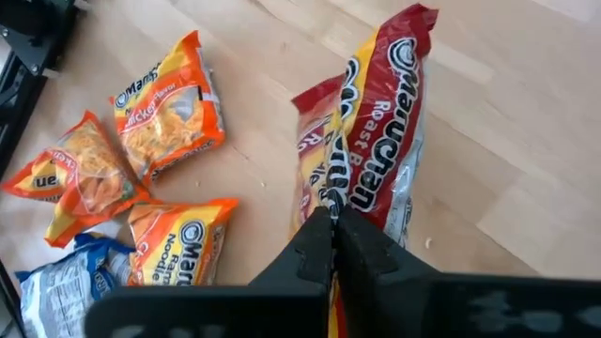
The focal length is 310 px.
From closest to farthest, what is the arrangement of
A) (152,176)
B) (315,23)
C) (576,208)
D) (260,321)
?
(260,321), (576,208), (315,23), (152,176)

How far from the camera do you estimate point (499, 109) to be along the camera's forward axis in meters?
0.21

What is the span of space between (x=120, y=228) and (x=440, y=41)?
1.269ft

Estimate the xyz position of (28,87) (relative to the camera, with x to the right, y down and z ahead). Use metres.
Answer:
(-0.400, -0.122, 0.443)

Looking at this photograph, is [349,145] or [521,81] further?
[521,81]

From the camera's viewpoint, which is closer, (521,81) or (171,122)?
(521,81)

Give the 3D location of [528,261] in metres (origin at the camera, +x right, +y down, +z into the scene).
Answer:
(0.148, 0.059, 0.196)

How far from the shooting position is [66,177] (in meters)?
0.33

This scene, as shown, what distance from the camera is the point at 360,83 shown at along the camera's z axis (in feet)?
0.38

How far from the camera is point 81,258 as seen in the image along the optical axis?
30.5cm

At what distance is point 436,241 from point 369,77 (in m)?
0.15

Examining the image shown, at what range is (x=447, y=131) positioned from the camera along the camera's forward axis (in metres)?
0.22

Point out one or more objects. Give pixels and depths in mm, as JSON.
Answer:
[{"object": "red packs", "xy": [376, 151], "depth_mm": 110}]

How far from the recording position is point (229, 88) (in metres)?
0.30

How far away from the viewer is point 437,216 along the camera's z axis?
22.1 centimetres

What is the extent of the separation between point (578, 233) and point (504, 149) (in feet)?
0.21

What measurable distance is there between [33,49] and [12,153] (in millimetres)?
179

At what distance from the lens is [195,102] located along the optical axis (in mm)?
282
